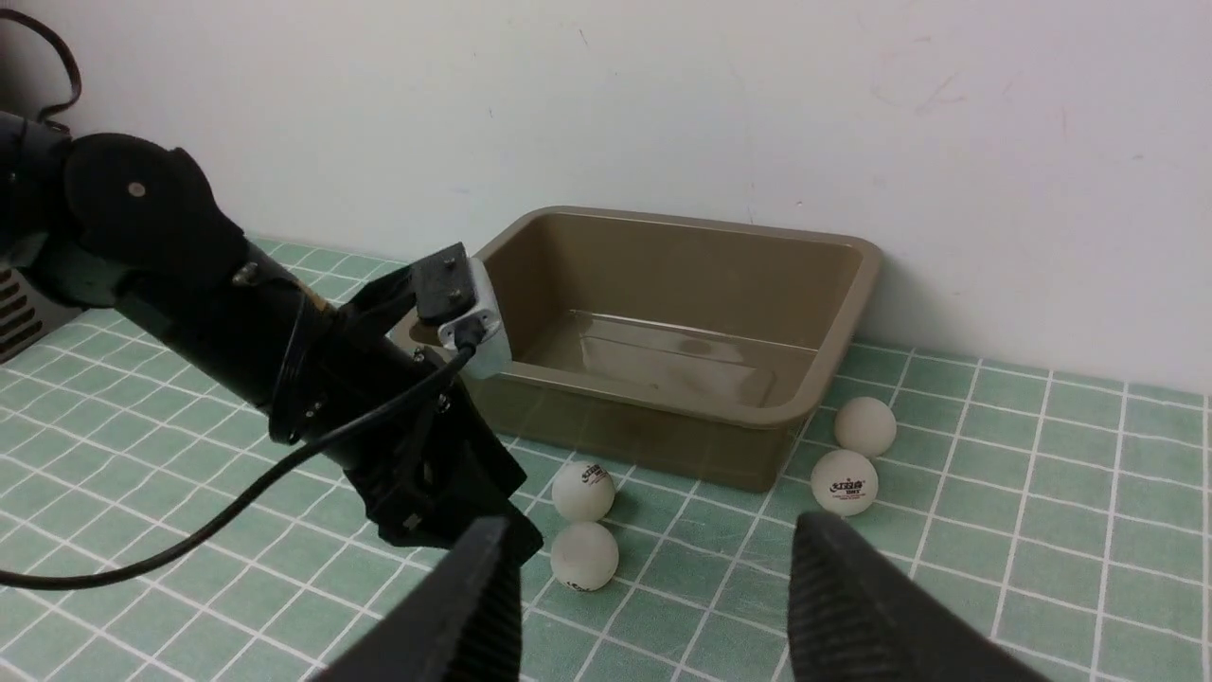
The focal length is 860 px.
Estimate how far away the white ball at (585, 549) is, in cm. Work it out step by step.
True span: about 3.9 cm
Edge pixels: (585, 523), (585, 591)
Apparent span = 591 - 523 = 68 px
Depth = focal length * true span / apparent span = 860 * 3.9 / 68 = 49.3 cm
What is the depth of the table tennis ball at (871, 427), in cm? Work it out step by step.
True span: about 3.9 cm
Edge pixels: (836, 415), (895, 435)
Apparent span = sqrt((895 - 836)^2 + (435 - 415)^2) = 62 px
Depth = focal length * true span / apparent span = 860 * 3.9 / 62 = 54.1 cm
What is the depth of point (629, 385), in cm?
52.4
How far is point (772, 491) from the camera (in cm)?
55.7
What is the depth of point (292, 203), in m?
0.933
